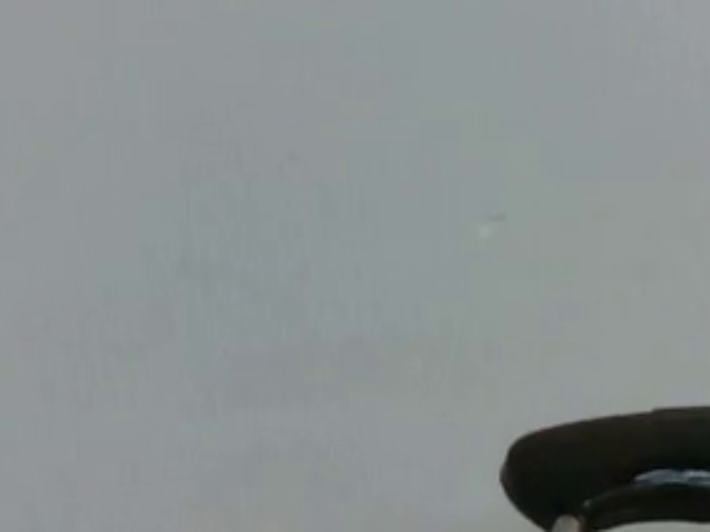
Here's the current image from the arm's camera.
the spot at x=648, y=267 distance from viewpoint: 0.365 metres
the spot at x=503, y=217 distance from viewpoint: 0.351 metres
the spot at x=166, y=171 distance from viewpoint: 0.329 metres
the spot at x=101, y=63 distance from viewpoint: 0.314 metres
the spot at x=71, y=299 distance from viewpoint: 0.340 metres
